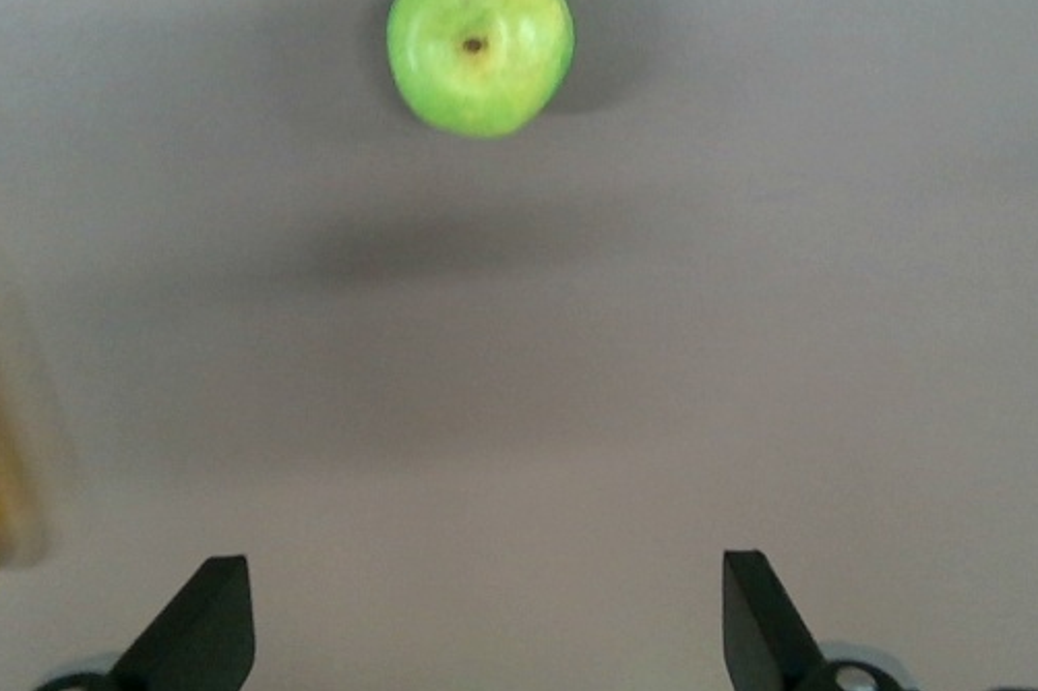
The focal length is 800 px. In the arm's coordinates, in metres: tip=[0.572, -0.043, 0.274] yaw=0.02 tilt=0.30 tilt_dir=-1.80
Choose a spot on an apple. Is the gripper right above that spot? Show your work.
Apple: at (482, 40)
Spot straight below the gripper: (553, 185)
Gap right in the picture ≈ -0.025 m
Gap up in the picture ≈ 0.080 m
Picture right, in the arm's axes = (cos(yaw), sin(yaw)) = (cos(0.02), sin(0.02)) = (1.000, 0.020)
Picture up, in the arm's axes = (-sin(yaw), cos(yaw)) = (-0.020, 1.000)
Move = gap right × picture right + gap up × picture up = -0.025 × (1.000, 0.020) + 0.080 × (-0.020, 1.000) = (-0.027, 0.080) m
Target = tip + move = (0.572, -0.043) + (-0.027, 0.080) = (0.545, 0.037) m
Distance to move = √((-0.027)² + 0.080²) = 0.084 m
Lined up (within 0.02 m)? 0.084 ≥ 0.02, so no
